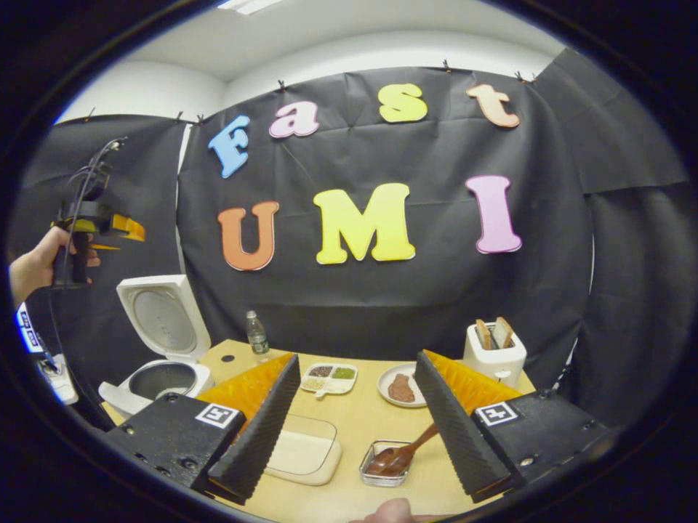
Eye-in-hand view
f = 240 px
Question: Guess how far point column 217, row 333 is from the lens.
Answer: 0.983 m

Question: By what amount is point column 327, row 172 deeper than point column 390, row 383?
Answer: 0.279 m

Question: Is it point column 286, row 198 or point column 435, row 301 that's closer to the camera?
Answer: point column 435, row 301

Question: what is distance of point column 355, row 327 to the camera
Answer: 0.817 m

